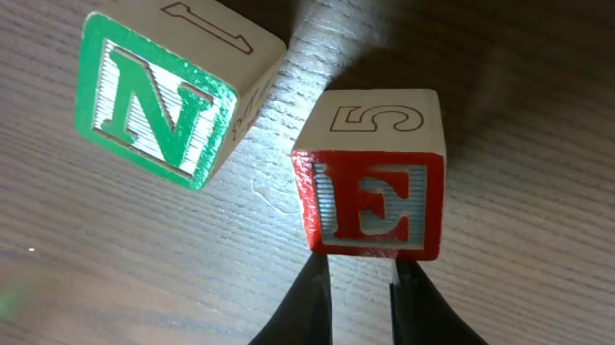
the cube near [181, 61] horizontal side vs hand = Left.
